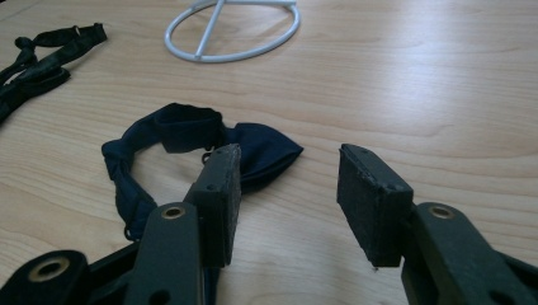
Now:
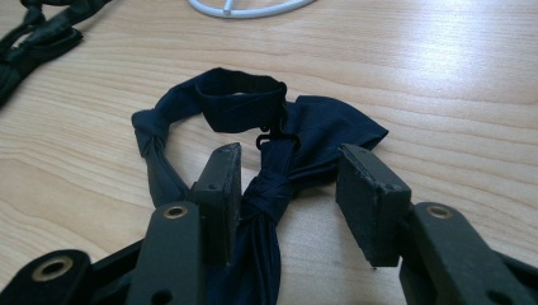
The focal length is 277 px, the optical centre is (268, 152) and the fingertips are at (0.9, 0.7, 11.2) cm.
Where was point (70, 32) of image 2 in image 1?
[59, 71]
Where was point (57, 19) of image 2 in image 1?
[48, 60]
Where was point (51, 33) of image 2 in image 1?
[41, 72]
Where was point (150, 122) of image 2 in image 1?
[117, 150]
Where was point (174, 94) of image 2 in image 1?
[138, 126]
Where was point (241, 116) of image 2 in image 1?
[187, 139]
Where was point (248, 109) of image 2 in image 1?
[192, 133]
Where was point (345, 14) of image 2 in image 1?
[297, 61]
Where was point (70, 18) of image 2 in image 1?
[59, 59]
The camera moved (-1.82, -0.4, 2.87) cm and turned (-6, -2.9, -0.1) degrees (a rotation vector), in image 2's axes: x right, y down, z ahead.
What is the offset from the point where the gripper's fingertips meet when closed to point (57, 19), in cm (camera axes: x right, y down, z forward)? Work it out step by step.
Same point in image 1: (48, 60)
Lens distortion: small
With the camera's turn undone = (48, 60) rotated by (6, 2.9, 0.1) degrees = (62, 30)
Shift in y = 30 − 19 = 11 px
Pixels from centre = 30 − 152 = -122 px
Depth = (focal length × move down − pixels from centre × move ahead) ÷ shift = (277 × (-0.4) − (-122) × 2.87) ÷ 11 = (-110.8 − (-350.14)) ÷ 11 = 239.34 ÷ 11 = 21.8 cm
Right of the camera ≈ -16.8 cm
Down from the camera ≈ -10.5 cm
Offset = (right, down, depth) − fingertips = (-16.8, -10.5, 21.8) − (0.9, 0.7, 11.2) = (-17.7, -11.2, 10.6) cm
Between the fingers? no
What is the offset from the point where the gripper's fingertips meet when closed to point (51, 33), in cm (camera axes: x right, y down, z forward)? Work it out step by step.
Same point in image 1: (41, 72)
Lens distortion: small
With the camera's turn undone = (41, 72) rotated by (6, 2.9, 0.1) degrees = (56, 43)
Shift in y = 43 − 33 = 10 px
Pixels from centre = 43 − 152 = -109 px
Depth = (focal length × move down − pixels from centre × move ahead) ÷ shift = (277 × (-0.4) − (-109) × 2.87) ÷ 10 = (-110.8 − (-312.83)) ÷ 10 = 202.03 ÷ 10 = 20.2 cm
Right of the camera ≈ -16.0 cm
Down from the camera ≈ -8.7 cm
Offset = (right, down, depth) − fingertips = (-16.0, -8.7, 20.2) − (0.9, 0.7, 11.2) = (-16.9, -9.4, 9.0) cm
Between the fingers? no
